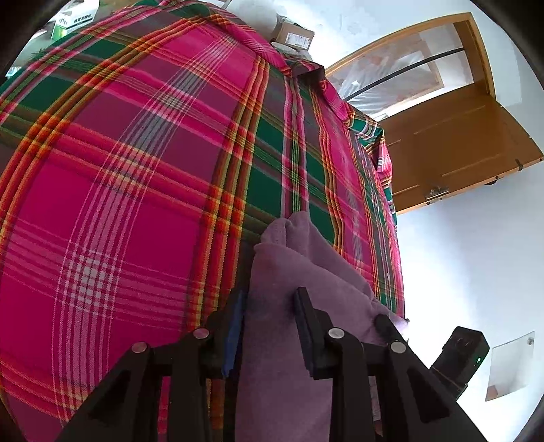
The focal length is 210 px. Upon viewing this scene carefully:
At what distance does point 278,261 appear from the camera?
0.124 meters

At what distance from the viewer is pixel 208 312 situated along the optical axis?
0.112 meters

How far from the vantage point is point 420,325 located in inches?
41.84

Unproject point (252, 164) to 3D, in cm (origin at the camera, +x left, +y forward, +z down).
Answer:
(1.5, 17.0, -6.4)

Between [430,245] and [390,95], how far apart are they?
131.9 cm

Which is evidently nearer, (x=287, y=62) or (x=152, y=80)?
(x=152, y=80)

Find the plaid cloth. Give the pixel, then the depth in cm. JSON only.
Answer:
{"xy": [119, 170], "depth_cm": 9.2}

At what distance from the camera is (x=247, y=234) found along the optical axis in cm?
14.7

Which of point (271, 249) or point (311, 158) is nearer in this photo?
point (271, 249)

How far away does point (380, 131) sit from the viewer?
17.54 inches

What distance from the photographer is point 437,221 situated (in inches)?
44.58

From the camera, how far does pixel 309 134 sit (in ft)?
0.879

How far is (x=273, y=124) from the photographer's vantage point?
0.211m

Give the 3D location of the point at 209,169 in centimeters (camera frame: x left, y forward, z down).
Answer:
(4.2, 13.7, -4.9)

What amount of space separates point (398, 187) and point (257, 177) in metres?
1.398

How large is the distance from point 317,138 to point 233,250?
240 millimetres

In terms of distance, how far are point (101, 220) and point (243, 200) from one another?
0.100m

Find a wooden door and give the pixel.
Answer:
(459,136)

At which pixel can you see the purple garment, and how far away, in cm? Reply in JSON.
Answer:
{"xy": [289, 258], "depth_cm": 12.8}
